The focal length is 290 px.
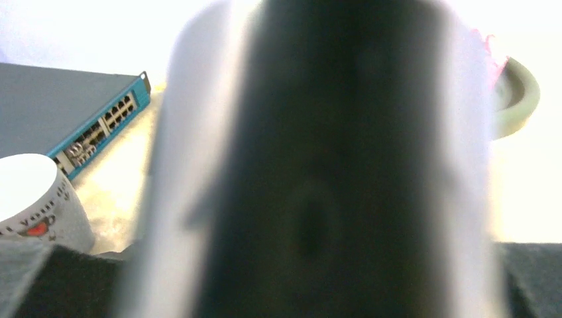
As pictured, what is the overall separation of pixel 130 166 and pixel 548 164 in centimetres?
50.4

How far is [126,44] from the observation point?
18.41 inches

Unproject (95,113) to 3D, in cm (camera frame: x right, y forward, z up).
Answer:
(-23.3, 34.6, 6.1)

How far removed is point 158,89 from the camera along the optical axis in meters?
0.47

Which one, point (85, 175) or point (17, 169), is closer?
point (17, 169)

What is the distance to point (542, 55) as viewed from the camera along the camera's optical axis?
1.190 feet

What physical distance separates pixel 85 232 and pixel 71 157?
0.389 feet

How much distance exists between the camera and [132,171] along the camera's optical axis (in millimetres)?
334

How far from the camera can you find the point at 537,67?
37.1cm

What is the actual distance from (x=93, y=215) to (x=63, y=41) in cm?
37.9

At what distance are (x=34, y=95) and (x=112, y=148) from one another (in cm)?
13.1

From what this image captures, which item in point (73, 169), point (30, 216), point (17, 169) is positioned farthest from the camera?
point (73, 169)

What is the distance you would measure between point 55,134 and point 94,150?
0.137 feet

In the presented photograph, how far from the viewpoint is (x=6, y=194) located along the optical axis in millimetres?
197

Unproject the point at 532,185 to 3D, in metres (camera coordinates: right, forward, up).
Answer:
(0.278, 0.321, -0.024)

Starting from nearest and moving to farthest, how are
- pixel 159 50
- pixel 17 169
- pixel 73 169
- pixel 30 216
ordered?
1. pixel 30 216
2. pixel 17 169
3. pixel 73 169
4. pixel 159 50

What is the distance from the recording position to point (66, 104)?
360 millimetres

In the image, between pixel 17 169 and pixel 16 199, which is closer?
pixel 16 199

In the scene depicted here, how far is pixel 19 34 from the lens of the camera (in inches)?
19.56

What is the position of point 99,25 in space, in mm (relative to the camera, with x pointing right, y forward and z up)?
(-300, 456, 222)

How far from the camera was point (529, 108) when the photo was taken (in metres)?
0.19

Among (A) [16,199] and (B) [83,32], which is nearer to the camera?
(A) [16,199]
